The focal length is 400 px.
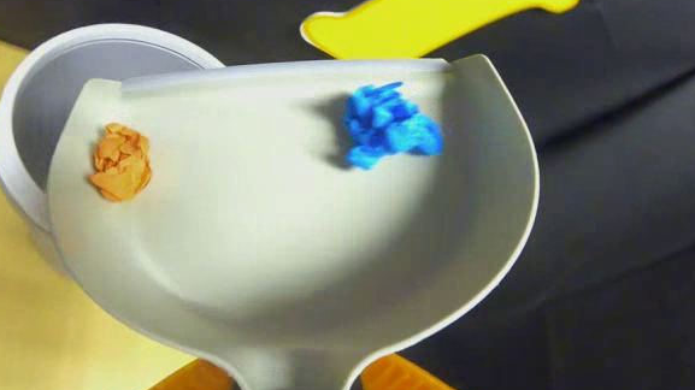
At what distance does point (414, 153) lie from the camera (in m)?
0.182

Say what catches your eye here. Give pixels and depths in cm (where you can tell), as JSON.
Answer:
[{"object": "bin", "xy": [30, 118]}, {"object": "dustpan", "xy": [283, 236], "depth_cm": 16.6}]

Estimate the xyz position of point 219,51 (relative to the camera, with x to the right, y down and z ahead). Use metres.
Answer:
(-0.137, -0.179, 0.377)

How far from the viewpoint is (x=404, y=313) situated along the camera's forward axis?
14.3 centimetres

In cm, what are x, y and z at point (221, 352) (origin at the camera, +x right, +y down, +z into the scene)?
(-4.1, 6.1, 11.5)

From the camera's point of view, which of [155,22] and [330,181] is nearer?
[330,181]

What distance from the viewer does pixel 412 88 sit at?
0.616 feet

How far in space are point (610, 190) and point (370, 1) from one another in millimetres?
468

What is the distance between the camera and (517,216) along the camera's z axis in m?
0.146

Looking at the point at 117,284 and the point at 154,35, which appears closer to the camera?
the point at 117,284

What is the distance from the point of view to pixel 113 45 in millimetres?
269

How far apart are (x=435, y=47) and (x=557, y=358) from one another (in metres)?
0.631

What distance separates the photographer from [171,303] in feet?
0.461

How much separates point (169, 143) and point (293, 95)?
0.219 feet

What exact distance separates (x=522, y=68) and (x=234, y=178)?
1.179 ft

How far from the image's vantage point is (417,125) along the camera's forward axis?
0.178 metres

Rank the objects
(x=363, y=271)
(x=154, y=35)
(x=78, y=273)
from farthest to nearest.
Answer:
(x=154, y=35) → (x=363, y=271) → (x=78, y=273)

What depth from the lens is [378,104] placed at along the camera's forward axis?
177mm
